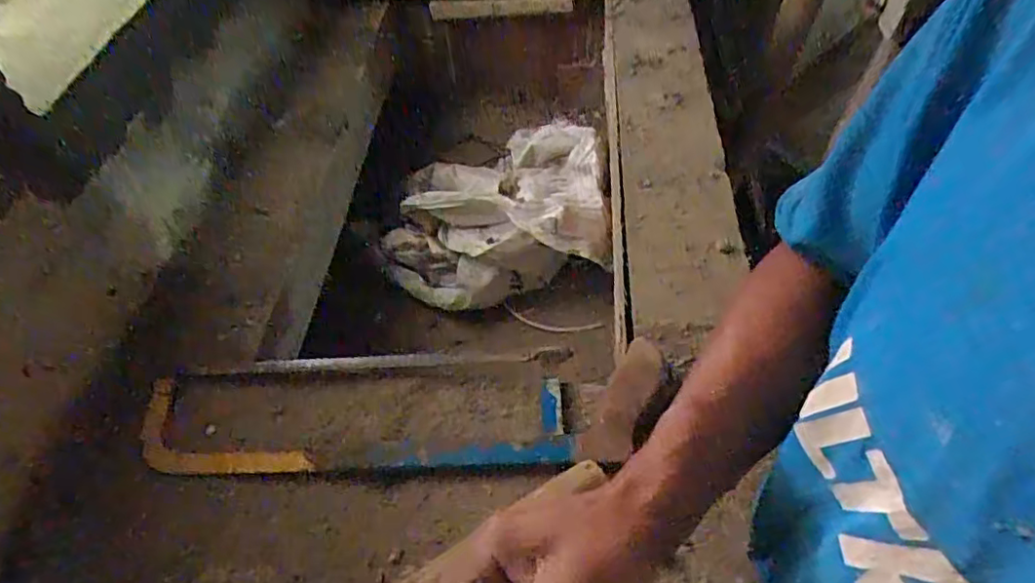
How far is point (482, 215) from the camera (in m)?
0.753
